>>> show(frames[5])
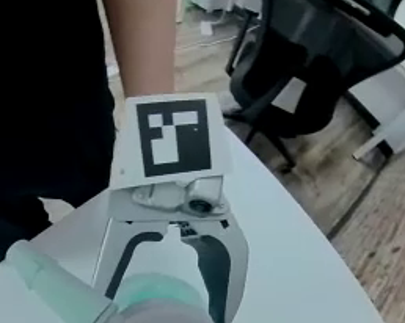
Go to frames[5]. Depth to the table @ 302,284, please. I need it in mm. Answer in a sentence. The table @ 302,284 sits 373 mm from the camera.
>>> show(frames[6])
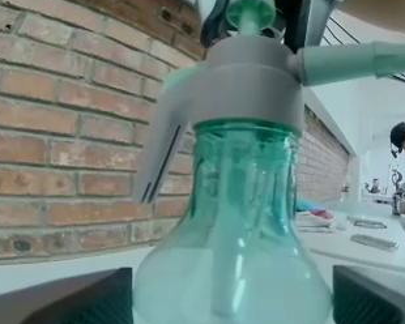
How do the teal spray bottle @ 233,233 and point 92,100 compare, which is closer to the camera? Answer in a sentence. Out of the teal spray bottle @ 233,233 and point 92,100, closest to the camera is the teal spray bottle @ 233,233.
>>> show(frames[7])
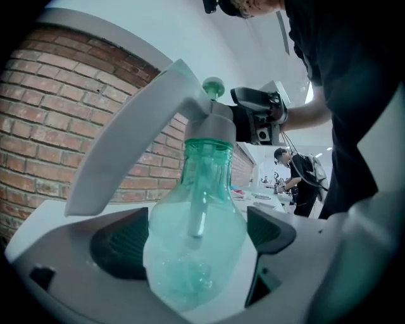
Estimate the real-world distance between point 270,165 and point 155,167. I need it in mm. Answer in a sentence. The estimated distance from point 155,167 to point 270,165 is 5021 mm.
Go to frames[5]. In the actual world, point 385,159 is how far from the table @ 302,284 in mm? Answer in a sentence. The Euclidean distance from point 385,159 to the table @ 302,284 measures 1978 mm.
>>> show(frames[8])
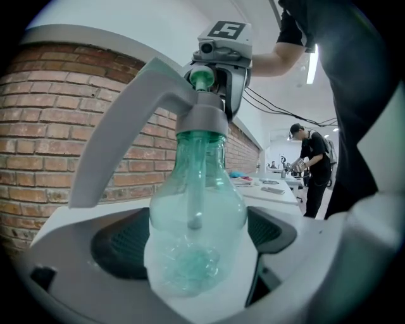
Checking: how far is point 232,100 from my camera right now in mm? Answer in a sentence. In camera coordinates, point 232,100 has a depth of 102 mm.
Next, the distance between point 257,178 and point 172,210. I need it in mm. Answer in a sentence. The direct distance between point 257,178 and point 172,210 works out to 1158 mm.
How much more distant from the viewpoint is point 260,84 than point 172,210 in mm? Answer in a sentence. Along the optical axis, point 260,84 lies beyond point 172,210 by 1760 mm.
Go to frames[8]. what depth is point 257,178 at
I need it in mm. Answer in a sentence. Judging by eye, point 257,178 is 1002 mm from the camera.
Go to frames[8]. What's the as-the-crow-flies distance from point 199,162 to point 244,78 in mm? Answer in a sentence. Point 244,78 lies at a distance from point 199,162 of about 140 mm.
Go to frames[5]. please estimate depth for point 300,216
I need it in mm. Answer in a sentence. The estimated depth of point 300,216 from the camera is 449 mm.
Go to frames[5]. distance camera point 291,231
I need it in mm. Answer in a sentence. The depth of point 291,231 is 426 mm.
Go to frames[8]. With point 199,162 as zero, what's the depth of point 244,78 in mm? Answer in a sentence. Point 244,78 is farther from the camera than point 199,162 by 25 mm.
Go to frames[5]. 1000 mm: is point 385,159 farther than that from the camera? yes
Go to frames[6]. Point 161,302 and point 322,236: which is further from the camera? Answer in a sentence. Seen from the camera, of point 161,302 and point 322,236 the further one is point 322,236.
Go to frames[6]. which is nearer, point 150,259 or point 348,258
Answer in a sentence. Comparing point 150,259 with point 348,258, the nearer to the camera is point 150,259.
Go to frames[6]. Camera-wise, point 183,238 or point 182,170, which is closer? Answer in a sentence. Of point 182,170 and point 183,238, the one nearer the lens is point 183,238.
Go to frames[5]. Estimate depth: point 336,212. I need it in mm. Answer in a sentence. The distance between the lens and point 336,212 is 1378 mm.
